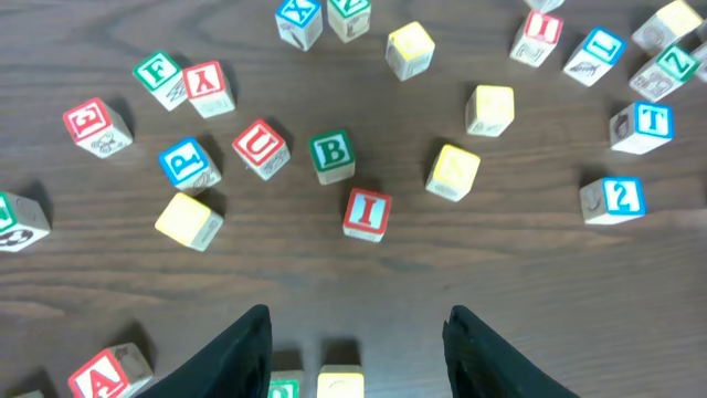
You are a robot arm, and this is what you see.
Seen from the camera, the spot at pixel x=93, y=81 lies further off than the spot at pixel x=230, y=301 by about 4.7 centimeters.
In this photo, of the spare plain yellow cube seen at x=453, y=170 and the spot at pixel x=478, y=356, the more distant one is the spare plain yellow cube seen at x=453, y=170.
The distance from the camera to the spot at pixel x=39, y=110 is 30.9 centimeters.
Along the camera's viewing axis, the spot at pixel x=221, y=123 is 31.0 centimeters out.
